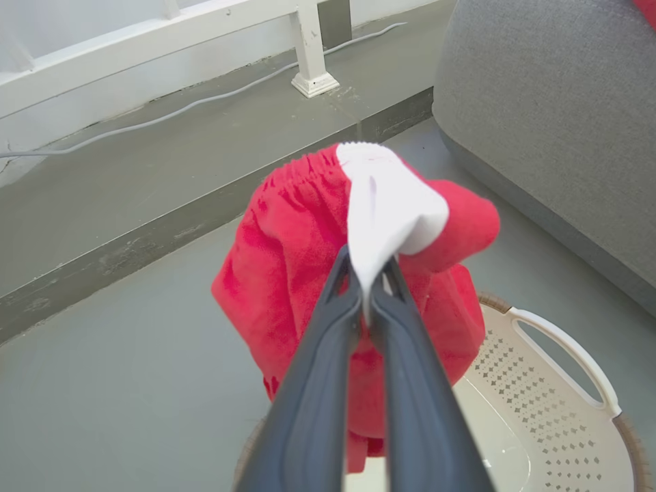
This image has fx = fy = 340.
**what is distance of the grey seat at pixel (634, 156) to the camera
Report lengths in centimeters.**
About 28.3 cm.

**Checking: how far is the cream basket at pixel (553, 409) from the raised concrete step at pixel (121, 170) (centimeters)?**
About 68.6 cm.

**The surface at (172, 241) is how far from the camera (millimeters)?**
About 540 mm.

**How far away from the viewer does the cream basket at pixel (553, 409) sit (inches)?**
About 12.1 in.

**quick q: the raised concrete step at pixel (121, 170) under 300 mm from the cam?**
No.

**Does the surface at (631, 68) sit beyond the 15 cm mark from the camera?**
Yes.

